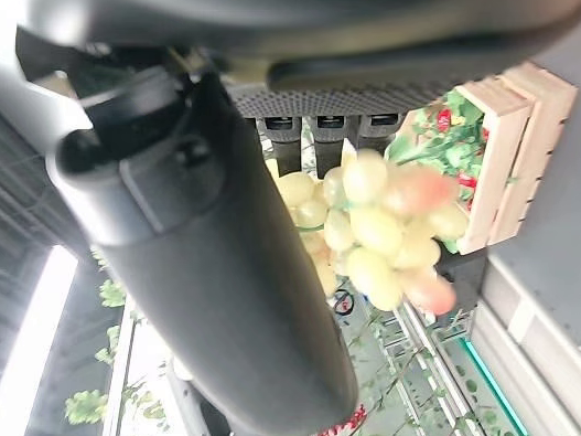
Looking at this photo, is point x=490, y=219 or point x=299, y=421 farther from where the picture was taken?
point x=490, y=219
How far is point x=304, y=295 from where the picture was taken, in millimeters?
67 mm
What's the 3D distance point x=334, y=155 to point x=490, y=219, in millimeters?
682 mm
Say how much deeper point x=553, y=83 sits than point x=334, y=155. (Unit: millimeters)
376 mm
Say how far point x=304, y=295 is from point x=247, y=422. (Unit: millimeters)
31 mm
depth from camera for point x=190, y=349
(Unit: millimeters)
62 mm
